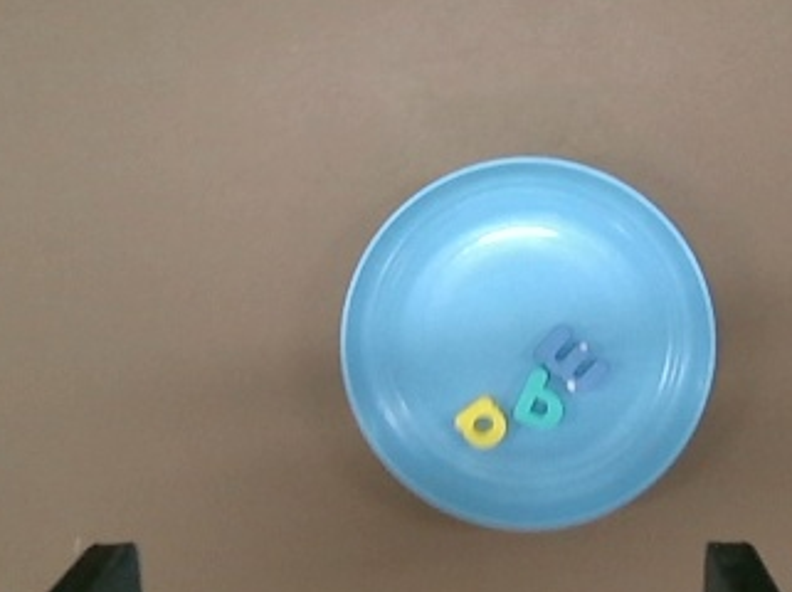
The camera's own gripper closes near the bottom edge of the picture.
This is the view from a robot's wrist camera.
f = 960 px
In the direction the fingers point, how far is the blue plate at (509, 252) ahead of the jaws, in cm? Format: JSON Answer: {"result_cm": 36.1}
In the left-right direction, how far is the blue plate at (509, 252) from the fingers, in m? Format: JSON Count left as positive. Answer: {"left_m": -0.022}
